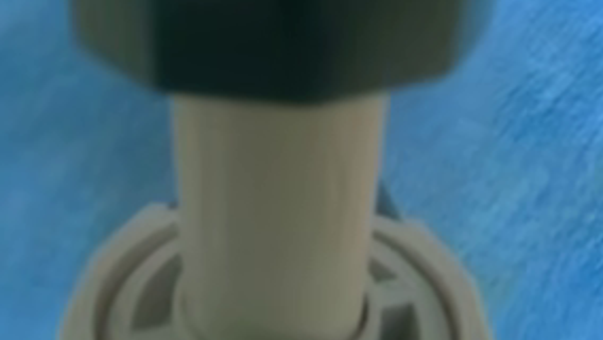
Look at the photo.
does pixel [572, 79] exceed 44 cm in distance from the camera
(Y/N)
N
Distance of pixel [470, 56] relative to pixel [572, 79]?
3.0 cm
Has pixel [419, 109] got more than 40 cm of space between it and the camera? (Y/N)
N
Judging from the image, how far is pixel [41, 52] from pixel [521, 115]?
14.5 cm
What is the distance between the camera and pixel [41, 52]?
20.3 cm
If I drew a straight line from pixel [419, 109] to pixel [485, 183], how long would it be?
3.0 cm
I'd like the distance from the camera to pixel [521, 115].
20.7 cm
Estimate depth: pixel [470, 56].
20.1 cm
